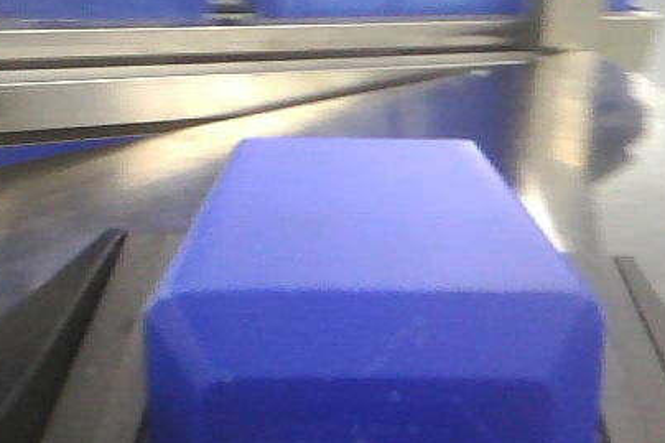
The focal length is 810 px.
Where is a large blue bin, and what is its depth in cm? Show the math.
Location: (376, 341)
Endpoints: (147, 347), (601, 347)
Size in the image = 601 - 147 = 454 px
Physical size ≈ 4.2 cm
Depth = focal length × physical size / size in the image = 810 × 4.2 / 454 = 7.5 cm
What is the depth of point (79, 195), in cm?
58.3
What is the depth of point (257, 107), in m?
0.710
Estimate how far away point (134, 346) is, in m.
0.091
